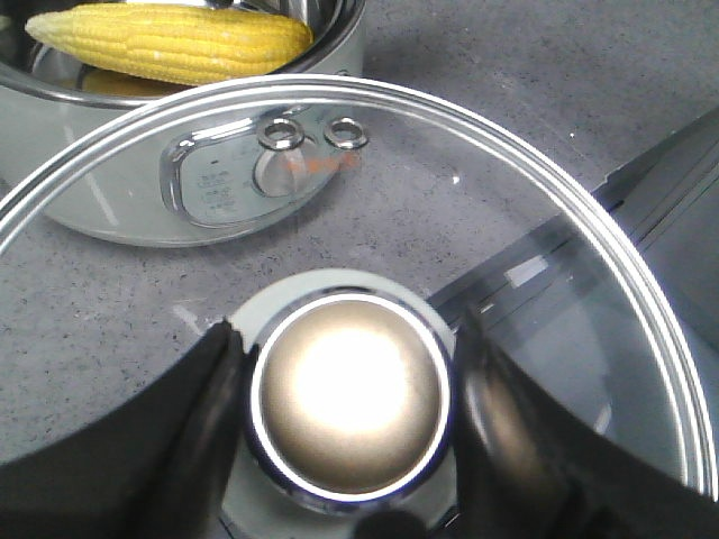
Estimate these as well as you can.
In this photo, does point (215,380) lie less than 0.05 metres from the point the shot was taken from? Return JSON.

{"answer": false}

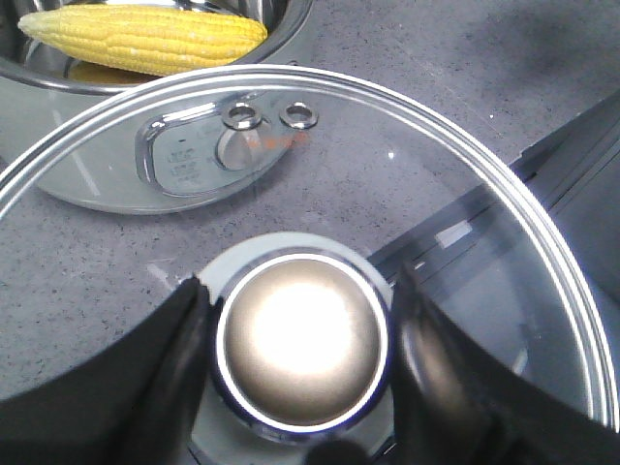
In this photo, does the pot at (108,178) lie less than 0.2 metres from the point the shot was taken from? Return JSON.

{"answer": false}

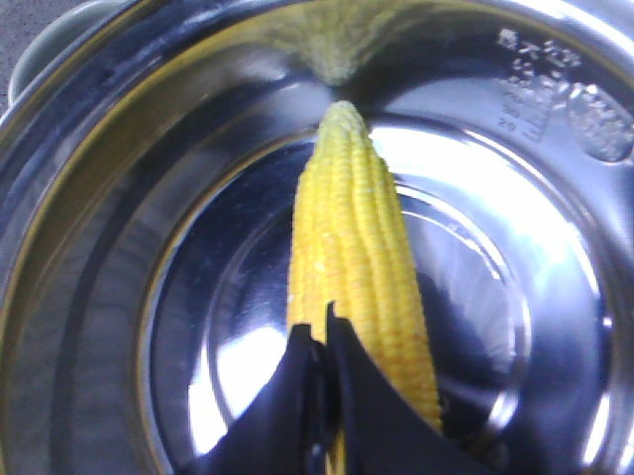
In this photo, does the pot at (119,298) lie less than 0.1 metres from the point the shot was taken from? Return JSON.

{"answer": false}

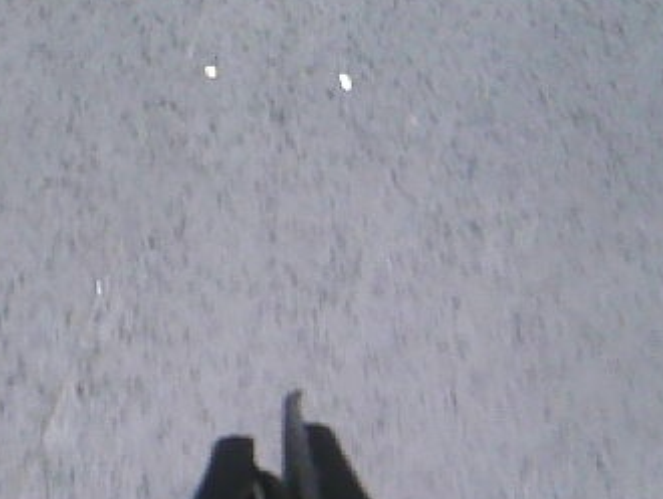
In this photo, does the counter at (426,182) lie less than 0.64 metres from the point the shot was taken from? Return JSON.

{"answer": true}

